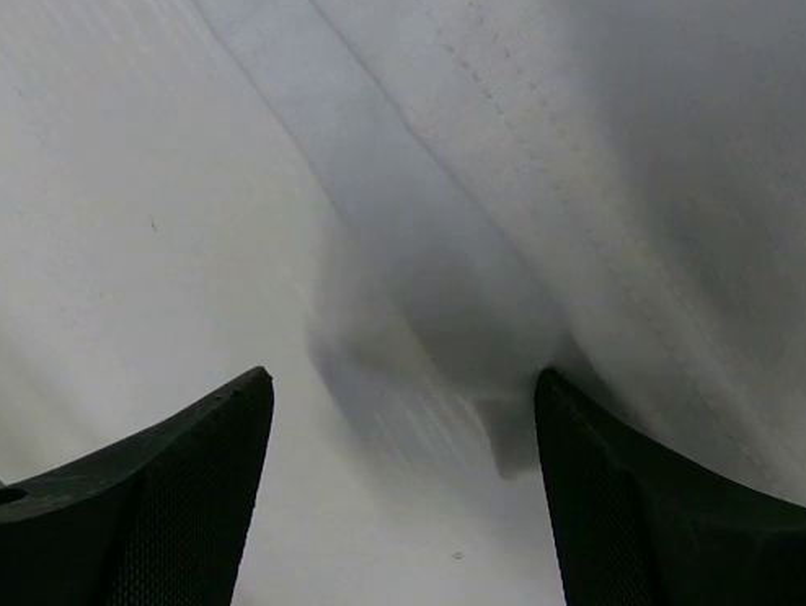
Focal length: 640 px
<question>How far forward along the approach axis does the white fabric @ (397, 159) sit relative to the gripper's fingertips, in inches? Leave out the unit.</question>
<answer>0.8</answer>
